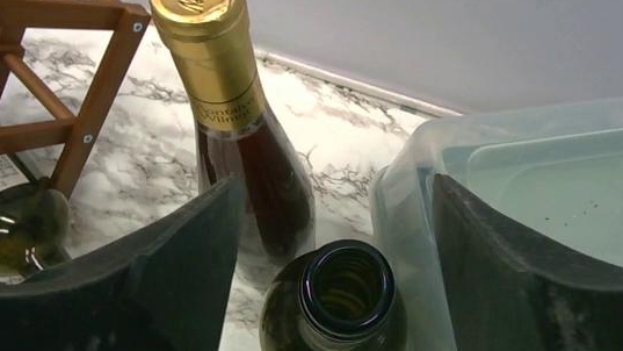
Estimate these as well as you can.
After turning this image 90 degrees to the left, is the wooden wine rack located at (16, 8) in the top or bottom half?
bottom
Would cropping away the right half of this picture keep the part of the wooden wine rack located at (16, 8) in view?
yes
Cutting the print down the middle and keeping only the right piece, would you still have most of the wine bottle located at (23, 214)?
no
